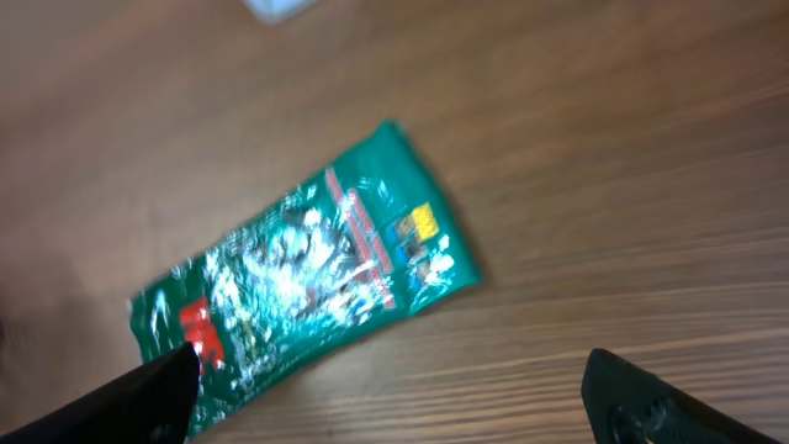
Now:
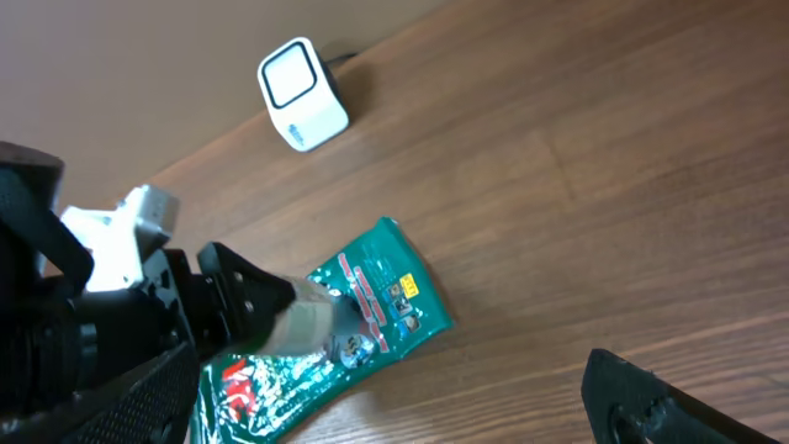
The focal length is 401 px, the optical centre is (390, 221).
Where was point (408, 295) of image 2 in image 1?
[424, 234]
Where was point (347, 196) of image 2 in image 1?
[335, 87]
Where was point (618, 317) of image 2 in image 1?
[718, 288]
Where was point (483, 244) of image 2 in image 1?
[528, 169]
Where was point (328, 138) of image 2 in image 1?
[306, 5]
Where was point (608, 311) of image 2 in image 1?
[704, 278]
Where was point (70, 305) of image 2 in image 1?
moved
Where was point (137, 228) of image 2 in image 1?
moved
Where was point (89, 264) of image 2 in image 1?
moved
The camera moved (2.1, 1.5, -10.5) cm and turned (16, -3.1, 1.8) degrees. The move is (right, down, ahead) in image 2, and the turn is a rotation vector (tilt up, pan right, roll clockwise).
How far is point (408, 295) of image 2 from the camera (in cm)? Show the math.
Same point in image 1: (424, 234)
Lens distortion: small
Corrected for the turn = (424, 234) rotated by (-16, 3.1, -1.8) degrees = (451, 349)
Parallax in y = 349 − 295 = 54 px
Pixels from centre = 349 − 221 = 128 px
Depth = (focal length × move down − pixels from centre × move ahead) / parallax = (401 × 1.5 − 128 × (-10.5)) / 54 = (601.5 − (-1344)) / 54 = 1945.5 / 54 = 36.0 cm
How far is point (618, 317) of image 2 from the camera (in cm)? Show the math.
Same point in image 1: (718, 288)
Lens distortion: small
Corrected for the turn = (718, 288) rotated by (-16, 3.1, -1.8) degrees = (793, 406)
Parallax in x = 793 − 618 = 175 px
Pixels from centre = 793 − 390 = 403 px
Depth = (focal length × move right − pixels from centre × move ahead) / parallax = (401 × 2.1 − 403 × (-10.5)) / 175 = (842.1 − (-4231.5)) / 175 = 5073.6 / 175 = 29.0 cm
